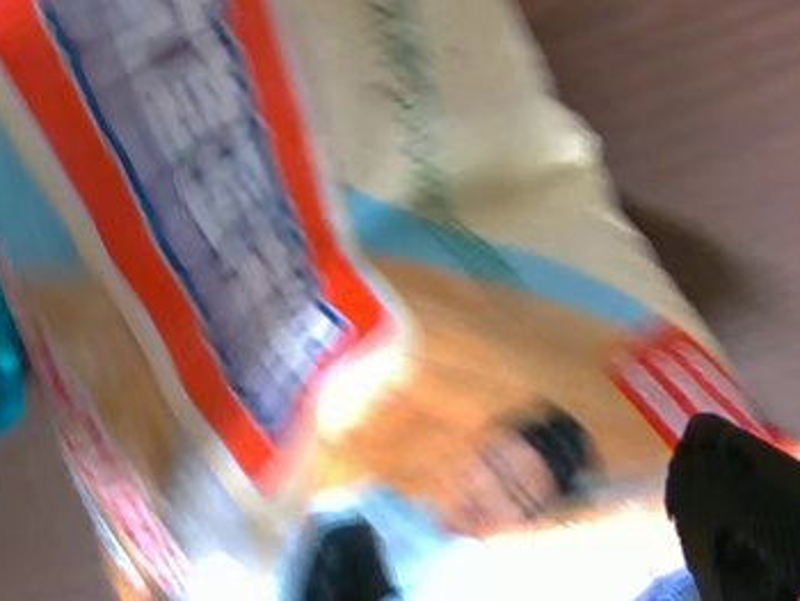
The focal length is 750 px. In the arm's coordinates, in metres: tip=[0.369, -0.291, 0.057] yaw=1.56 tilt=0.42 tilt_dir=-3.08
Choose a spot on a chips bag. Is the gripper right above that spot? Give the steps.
Chips bag: at (376, 353)
Going straight down, the gripper lands at: (321, 400)
Offset right in the image ≈ 0.009 m
Offset up in the image ≈ 0.007 m
Image right, in the arm's axes = (cos(yaw), sin(yaw)) = (cos(1.56), sin(1.56)) = (0.011, 1.000)
Image up, in the arm's axes = (-sin(yaw), cos(yaw)) = (-1.000, 0.011)
Move = offset right * image right + offset up * image up = 0.009 * (0.011, 1.000) + 0.007 * (-1.000, 0.011) = (-0.007, 0.009) m
Target = tip + move = (0.369, -0.291) + (-0.007, 0.009) = (0.362, -0.282) m
Length of the move = sqrt((-0.007)^2 + 0.009^2) = 0.011 m
Lined up (within 0.02 m)? 0.011 < 0.02, so yes
